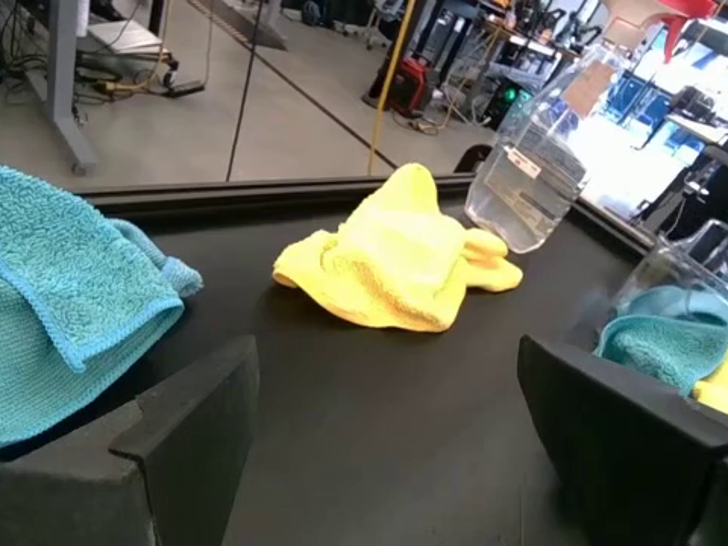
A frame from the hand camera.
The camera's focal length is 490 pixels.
Prompt: Could you tell me how far to the left or right the cloth seen at <674, 348> is from the fingers? Reply in plain English.
Response: 21.0 centimetres right to line up with the cloth seen at <674, 348>.

Prompt: The yellow towel seen at <387, 272> closer than 43 centimetres to the fingertips? (yes/no)
Response: yes

Prompt: Quick one: lateral offset from the jaws to the blue towel seen at <20, 293>? Tell me briefly.
Response: 14.4 centimetres left or so.

Prompt: How far must you still advance to be level with the cloth seen at <674, 348>? Tell me briefly.
Response: Estimated 19.3 centimetres.

Prompt: Depth of the blue towel seen at <20, 293> from the viewer? Tell me briefly.
Response: Looks like 20.2 centimetres.

